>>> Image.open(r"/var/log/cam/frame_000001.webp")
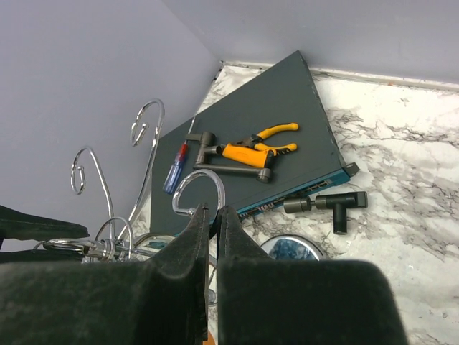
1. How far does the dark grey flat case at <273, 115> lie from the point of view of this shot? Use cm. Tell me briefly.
Looks like 54.2 cm.
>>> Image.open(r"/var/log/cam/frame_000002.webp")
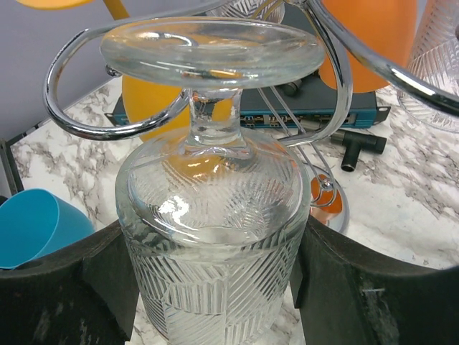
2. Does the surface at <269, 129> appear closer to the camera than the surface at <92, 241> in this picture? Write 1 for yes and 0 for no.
0
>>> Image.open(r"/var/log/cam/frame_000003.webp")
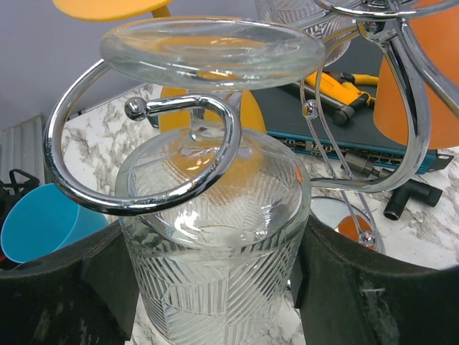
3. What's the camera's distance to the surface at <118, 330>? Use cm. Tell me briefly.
Estimated at 10.2 cm.
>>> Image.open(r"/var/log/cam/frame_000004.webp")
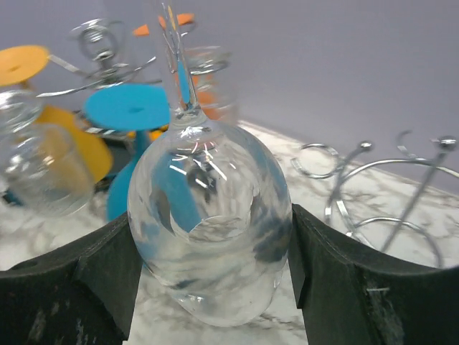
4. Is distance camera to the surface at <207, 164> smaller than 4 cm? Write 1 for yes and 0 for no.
0
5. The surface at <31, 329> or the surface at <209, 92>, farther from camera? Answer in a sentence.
The surface at <209, 92> is further away.
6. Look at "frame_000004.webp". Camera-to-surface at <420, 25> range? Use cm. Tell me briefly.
43.5 cm.
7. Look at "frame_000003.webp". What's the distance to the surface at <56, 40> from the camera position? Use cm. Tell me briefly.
Roughly 54.0 cm from the viewpoint.
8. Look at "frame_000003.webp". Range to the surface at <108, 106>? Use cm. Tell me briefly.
Depth: 61.2 cm.
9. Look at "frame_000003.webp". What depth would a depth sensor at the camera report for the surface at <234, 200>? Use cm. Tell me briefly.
Somewhere near 8.1 cm.
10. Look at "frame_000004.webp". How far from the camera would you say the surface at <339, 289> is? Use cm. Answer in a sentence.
The depth is 8.0 cm.
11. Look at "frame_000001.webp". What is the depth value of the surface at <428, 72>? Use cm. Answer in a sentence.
I'd estimate 42.9 cm.
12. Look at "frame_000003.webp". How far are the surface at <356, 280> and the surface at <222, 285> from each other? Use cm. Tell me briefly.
Looks like 3.9 cm.
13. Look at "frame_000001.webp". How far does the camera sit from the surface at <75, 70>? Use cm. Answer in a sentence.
The camera is 60.6 cm from the surface at <75, 70>.
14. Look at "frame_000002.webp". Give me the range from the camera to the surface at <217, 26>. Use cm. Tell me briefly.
8.1 cm or so.
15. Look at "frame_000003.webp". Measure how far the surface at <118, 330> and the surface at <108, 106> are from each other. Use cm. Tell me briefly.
Around 59.6 cm, point to point.
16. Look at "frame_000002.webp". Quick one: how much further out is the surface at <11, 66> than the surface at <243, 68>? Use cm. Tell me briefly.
Estimated 48.2 cm.
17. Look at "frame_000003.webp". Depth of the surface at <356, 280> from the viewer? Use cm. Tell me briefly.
Estimated at 6.7 cm.
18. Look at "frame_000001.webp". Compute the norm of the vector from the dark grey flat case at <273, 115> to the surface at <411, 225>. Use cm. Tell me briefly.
approx 29.4 cm
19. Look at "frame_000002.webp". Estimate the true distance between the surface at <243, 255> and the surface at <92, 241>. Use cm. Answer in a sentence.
They're about 5.4 cm apart.
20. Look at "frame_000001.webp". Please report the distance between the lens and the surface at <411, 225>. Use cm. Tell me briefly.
Somewhere near 38.2 cm.
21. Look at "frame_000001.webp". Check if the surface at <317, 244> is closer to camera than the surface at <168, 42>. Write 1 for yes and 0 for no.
1
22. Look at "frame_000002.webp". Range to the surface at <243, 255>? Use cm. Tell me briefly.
Somewhere near 7.9 cm.
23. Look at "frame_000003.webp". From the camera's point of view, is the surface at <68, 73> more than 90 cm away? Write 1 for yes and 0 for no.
0
